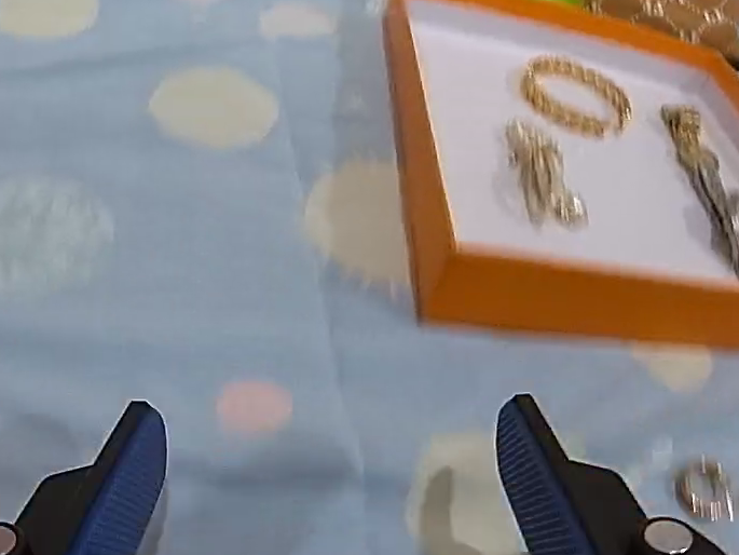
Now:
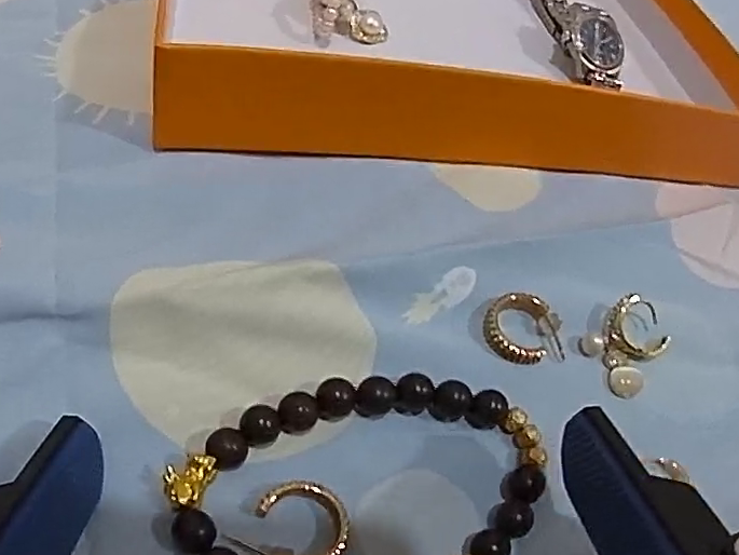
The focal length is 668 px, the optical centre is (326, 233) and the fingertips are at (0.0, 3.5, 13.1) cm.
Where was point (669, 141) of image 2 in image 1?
out of view
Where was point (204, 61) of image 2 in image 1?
[485, 265]
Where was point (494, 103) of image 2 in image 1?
[693, 304]
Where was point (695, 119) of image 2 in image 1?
out of view
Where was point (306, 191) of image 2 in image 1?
[544, 370]
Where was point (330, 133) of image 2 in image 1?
[559, 317]
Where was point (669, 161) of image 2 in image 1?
out of view
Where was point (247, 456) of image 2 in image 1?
out of view
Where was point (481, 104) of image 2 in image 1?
[683, 305]
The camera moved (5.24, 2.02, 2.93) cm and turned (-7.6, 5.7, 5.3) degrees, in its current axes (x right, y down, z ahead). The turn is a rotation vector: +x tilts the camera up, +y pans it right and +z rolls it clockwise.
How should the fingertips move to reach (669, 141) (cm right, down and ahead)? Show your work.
In image 1: out of view, so can't triangulate
Estimated depth ~ 18.4 cm
Right of the camera ~ 10.5 cm
Down from the camera ~ -2.8 cm
From the fingertips = (right, down, depth) - fingertips = (10.5, -2.8, 18.4) - (0.0, 3.5, 13.1) = (10.5, -6.3, 5.3) cm
Between the fingers? no
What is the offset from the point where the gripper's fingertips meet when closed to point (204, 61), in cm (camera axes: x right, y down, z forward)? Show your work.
In image 1: (485, 265)
Lens distortion: small
With the camera's turn undone = (485, 265) rotated by (7.6, -5.7, -5.3) degrees = (415, 165)
Shift in x = 415 - 204 = 211 px
Pixels from centre = 415 - 326 = 89 px
Depth = (focal length * move right - pixels from centre * move ahead) / shift = (668 * 5.24 - 89 * 2.93) / 211 = (3500.32 - 260.77) / 211 = 3239.55 / 211 = 15.4 cm
Right of the camera ~ -2.9 cm
Down from the camera ~ -4.1 cm
From the fingertips = (right, down, depth) - fingertips = (-2.9, -4.1, 15.4) - (0.0, 3.5, 13.1) = (-2.9, -7.6, 2.3) cm
Between the fingers? no
